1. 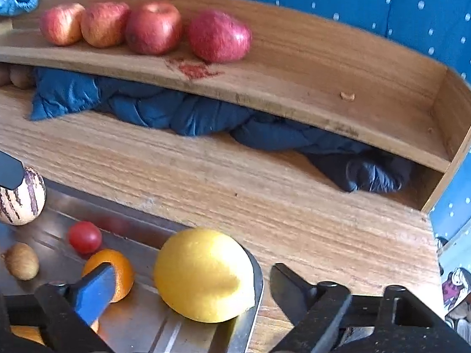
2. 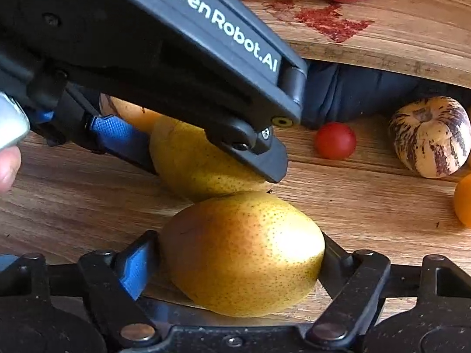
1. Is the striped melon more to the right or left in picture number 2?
Right
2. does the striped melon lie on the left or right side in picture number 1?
Left
